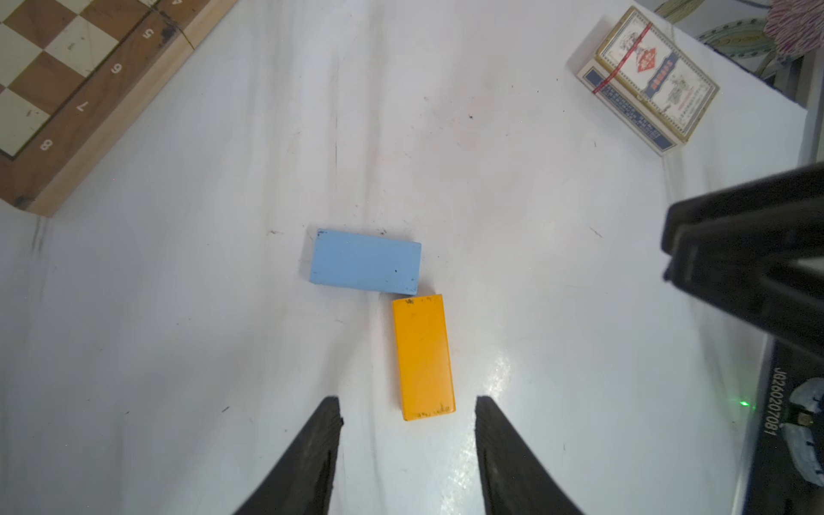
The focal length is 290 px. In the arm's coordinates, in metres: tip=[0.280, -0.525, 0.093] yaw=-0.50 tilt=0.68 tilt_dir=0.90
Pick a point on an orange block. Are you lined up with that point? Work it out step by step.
Orange block: pixel (422, 357)
Going straight down, the gripper lands at: (390, 370)
Offset right in the image ≈ 0.017 m
Offset up in the image ≈ 0.008 m
Image right, in the arm's axes = (cos(yaw), sin(yaw)) = (cos(-0.50), sin(-0.50)) = (0.878, -0.479)
Image up, in the arm's axes = (-sin(yaw), cos(yaw)) = (0.479, 0.878)
Move = offset right * image right + offset up * image up = 0.017 * (0.878, -0.479) + 0.008 * (0.479, 0.878) = (0.019, -0.001) m
Target = tip + move = (0.280, -0.525) + (0.019, -0.001) = (0.299, -0.526) m
Length of the move = sqrt(0.019^2 + (-0.001)^2) = 0.019 m
Lined up (within 0.02 m)? 0.019 < 0.02, so yes
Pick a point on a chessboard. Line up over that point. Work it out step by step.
Chessboard: pixel (66, 89)
Going straight down, the gripper lands at: (390, 370)
Offset right in the image ≈ -0.174 m
Offset up in the image ≈ 0.137 m
Image right, in the arm's axes = (cos(yaw), sin(yaw)) = (cos(-0.50), sin(-0.50)) = (0.878, -0.479)
Image up, in the arm's axes = (-sin(yaw), cos(yaw)) = (0.479, 0.878)
Move = offset right * image right + offset up * image up = -0.174 * (0.878, -0.479) + 0.137 * (0.479, 0.878) = (-0.087, 0.204) m
Target = tip + move = (0.280, -0.525) + (-0.087, 0.204) = (0.193, -0.321) m
Length of the move = sqrt((-0.087)^2 + 0.204^2) = 0.222 m
Lined up to begin with (within 0.02 m)? 0.222 >= 0.02, so no
